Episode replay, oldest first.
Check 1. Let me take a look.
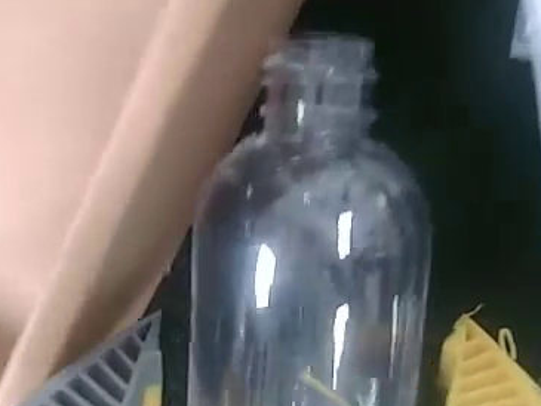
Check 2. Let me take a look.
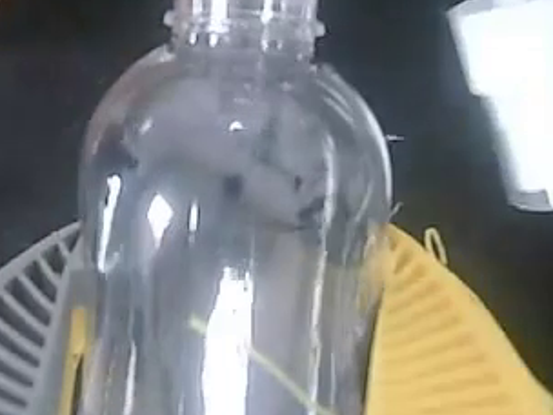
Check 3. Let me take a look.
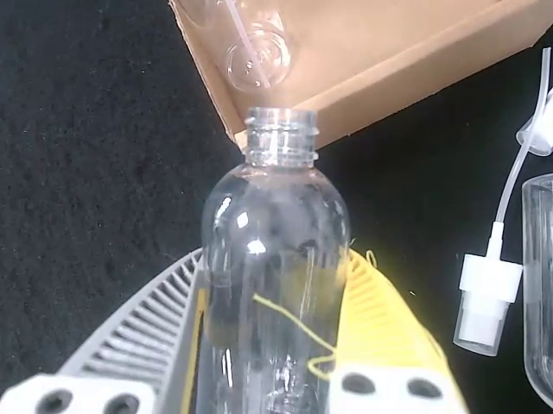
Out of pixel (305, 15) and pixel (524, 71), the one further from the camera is pixel (305, 15).
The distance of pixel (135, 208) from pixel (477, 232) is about 19.2 centimeters.
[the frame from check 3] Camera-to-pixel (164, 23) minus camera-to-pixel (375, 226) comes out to 6.2 centimeters.
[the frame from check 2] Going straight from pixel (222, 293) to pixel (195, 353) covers 1.0 centimeters.
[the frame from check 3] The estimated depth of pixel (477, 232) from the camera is 19.5 centimeters.
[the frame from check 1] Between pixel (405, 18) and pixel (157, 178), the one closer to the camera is pixel (157, 178).
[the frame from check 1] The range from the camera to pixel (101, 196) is 9.3 centimeters.
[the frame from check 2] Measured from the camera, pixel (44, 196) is 20.2 centimeters away.
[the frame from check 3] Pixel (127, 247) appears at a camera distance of 24.0 centimeters.
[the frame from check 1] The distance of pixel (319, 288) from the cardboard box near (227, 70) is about 3.7 centimeters.
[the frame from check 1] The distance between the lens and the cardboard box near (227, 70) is 10.8 centimeters.
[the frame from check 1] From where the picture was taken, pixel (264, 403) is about 10.2 centimeters away.
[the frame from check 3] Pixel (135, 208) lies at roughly 24.4 centimeters from the camera.
